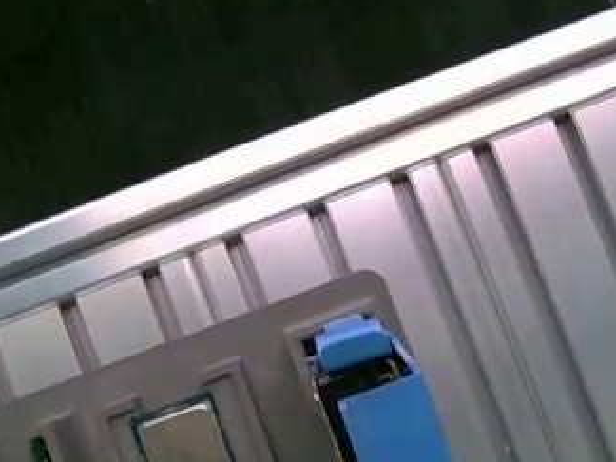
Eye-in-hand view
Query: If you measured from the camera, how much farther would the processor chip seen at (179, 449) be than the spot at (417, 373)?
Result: About 133 mm
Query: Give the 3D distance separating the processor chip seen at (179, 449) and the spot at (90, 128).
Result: About 947 mm
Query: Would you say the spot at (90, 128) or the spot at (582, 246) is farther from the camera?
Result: The spot at (90, 128)
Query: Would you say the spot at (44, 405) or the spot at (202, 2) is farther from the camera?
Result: The spot at (202, 2)
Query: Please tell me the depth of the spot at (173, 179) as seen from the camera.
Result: About 342 mm
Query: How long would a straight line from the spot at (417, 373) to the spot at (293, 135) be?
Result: About 187 mm
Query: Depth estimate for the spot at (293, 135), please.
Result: About 343 mm
